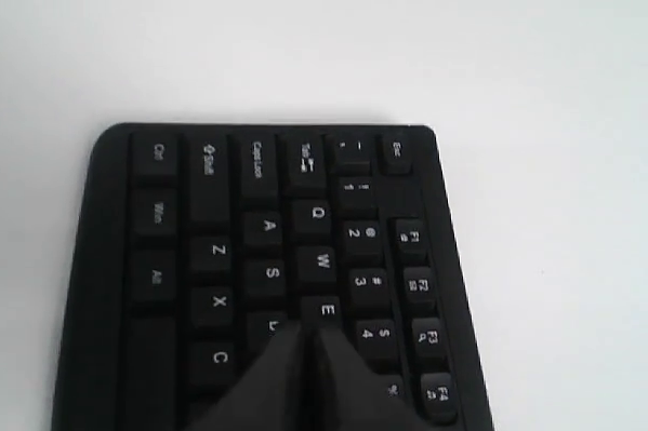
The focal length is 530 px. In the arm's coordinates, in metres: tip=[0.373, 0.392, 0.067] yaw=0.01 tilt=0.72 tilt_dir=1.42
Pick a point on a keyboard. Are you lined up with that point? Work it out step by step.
Keyboard: at (223, 232)
Going straight down, the gripper lands at: (270, 405)
Gap right in the image ≈ -0.021 m
Gap up in the image ≈ 0.060 m
Image right, in the arm's axes = (cos(yaw), sin(yaw)) = (cos(0.01), sin(0.01)) = (1.000, 0.010)
Image up, in the arm's axes = (-sin(yaw), cos(yaw)) = (-0.010, 1.000)
Move = gap right × image right + gap up × image up = -0.021 × (1.000, 0.010) + 0.060 × (-0.010, 1.000) = (-0.022, 0.060) m
Target = tip + move = (0.373, 0.392) + (-0.022, 0.060) = (0.351, 0.452) m
Distance to move = √((-0.022)² + 0.060²) = 0.064 m
Lined up (within 0.02 m)? 0.064 ≥ 0.02, so no
